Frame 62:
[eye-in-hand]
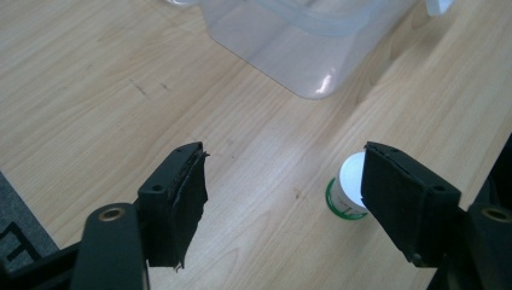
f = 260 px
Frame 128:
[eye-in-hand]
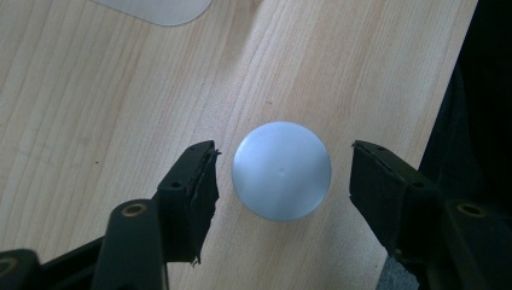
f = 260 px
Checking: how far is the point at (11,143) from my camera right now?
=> 161 mm.
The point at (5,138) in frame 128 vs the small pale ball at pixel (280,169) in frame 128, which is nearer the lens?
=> The small pale ball at pixel (280,169) in frame 128.
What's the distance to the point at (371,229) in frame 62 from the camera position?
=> 216 mm.
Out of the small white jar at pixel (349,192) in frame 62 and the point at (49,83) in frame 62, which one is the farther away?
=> The point at (49,83) in frame 62.
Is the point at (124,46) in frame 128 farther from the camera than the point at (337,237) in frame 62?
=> Nope.
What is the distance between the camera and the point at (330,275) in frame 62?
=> 204 mm.
